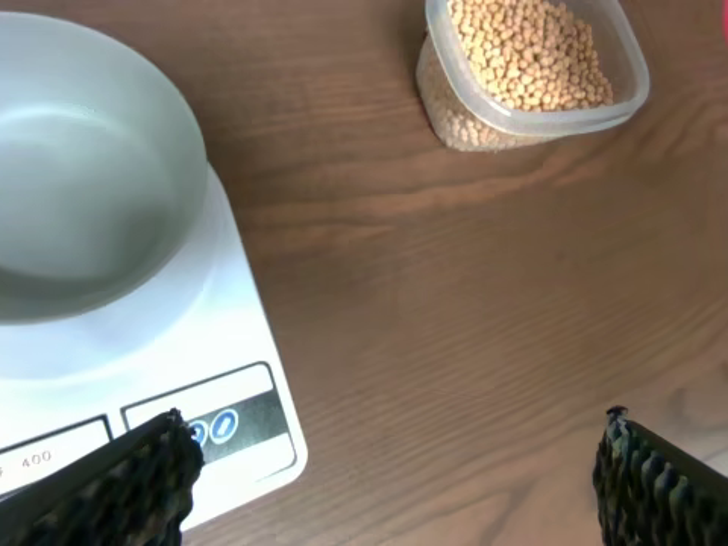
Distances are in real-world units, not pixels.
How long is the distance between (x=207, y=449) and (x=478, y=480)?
0.527ft

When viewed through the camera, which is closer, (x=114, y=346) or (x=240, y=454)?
(x=114, y=346)

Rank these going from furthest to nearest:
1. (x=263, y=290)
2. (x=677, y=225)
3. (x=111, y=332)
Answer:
(x=677, y=225)
(x=263, y=290)
(x=111, y=332)

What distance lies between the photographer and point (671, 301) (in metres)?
0.39

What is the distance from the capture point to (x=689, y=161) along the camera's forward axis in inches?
17.34

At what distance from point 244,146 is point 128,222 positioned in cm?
9.5

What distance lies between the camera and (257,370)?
0.819 ft

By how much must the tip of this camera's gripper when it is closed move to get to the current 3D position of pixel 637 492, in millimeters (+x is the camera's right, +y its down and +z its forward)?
(41, 4, -13)

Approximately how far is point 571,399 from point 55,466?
29.6 cm

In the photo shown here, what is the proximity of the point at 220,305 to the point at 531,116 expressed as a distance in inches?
8.07

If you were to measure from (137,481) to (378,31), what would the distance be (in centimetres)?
34.8

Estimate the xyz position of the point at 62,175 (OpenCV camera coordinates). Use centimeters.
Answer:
(-13.2, -4.3, 22.6)

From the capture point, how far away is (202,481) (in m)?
0.23

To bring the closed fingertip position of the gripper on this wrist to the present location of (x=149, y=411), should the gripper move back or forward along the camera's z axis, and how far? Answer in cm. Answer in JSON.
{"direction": "forward", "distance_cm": 13.6}

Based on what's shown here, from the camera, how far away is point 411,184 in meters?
0.33

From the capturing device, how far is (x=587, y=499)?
1.036ft

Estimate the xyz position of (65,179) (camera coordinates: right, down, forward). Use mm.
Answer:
(-131, -41, 226)

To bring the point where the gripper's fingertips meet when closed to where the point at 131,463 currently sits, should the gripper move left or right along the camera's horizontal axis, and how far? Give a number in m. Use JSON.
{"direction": "left", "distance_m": 0.043}

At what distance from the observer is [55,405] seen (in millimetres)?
220

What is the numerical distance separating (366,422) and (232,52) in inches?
9.48

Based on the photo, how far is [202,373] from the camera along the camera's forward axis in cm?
24.1

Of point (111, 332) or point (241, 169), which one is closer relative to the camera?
point (111, 332)

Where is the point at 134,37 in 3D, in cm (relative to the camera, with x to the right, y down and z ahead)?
(-13.3, -13.8, 29.6)

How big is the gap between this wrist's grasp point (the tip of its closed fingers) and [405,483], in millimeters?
206

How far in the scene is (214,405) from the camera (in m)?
0.24

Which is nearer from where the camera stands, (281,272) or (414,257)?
(281,272)

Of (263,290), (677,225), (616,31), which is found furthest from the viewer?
(677,225)
